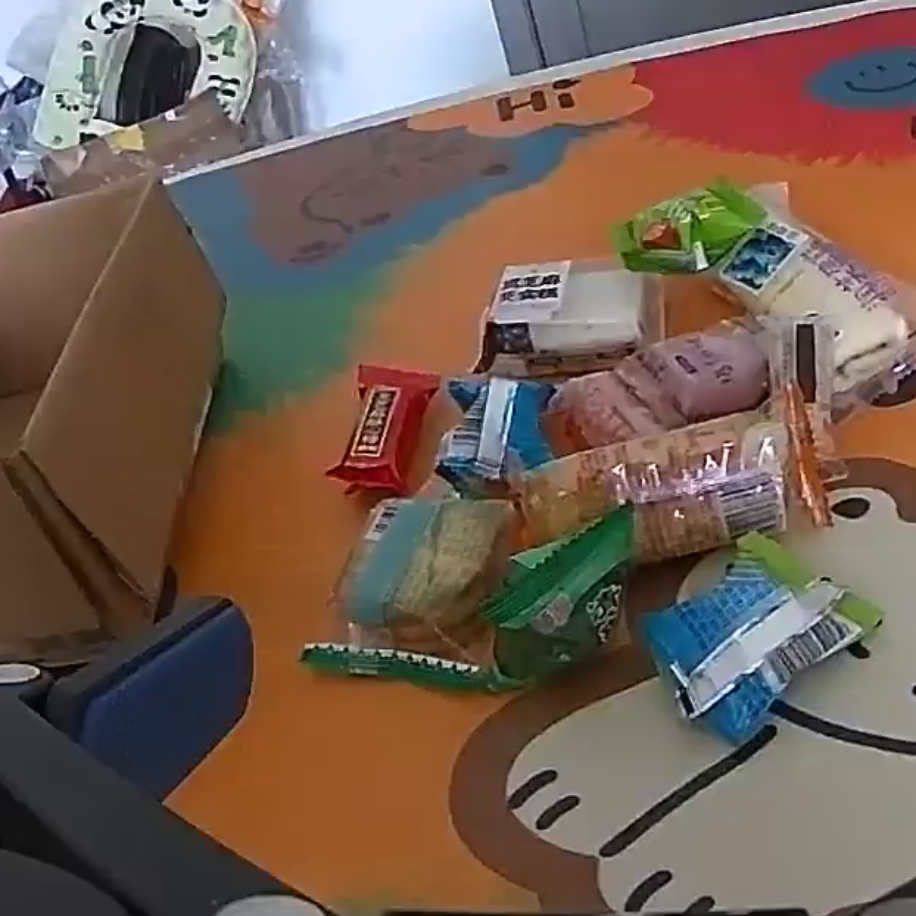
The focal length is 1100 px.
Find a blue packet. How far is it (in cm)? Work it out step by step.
Position in the image: (731, 647)
Endpoints: (676, 696), (811, 577)
Span in pixels = √((811 − 676)² + (696 − 577)²) = 180 px
Real span ≈ 5.1 cm
Distance from the camera = focal length × real span / span in pixels = 1100 × 5.1 / 180 = 31.2 cm
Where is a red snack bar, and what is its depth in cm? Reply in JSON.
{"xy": [396, 401], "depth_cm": 42.8}
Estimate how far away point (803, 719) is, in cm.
29.5
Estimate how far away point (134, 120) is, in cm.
179.7
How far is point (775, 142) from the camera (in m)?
0.579
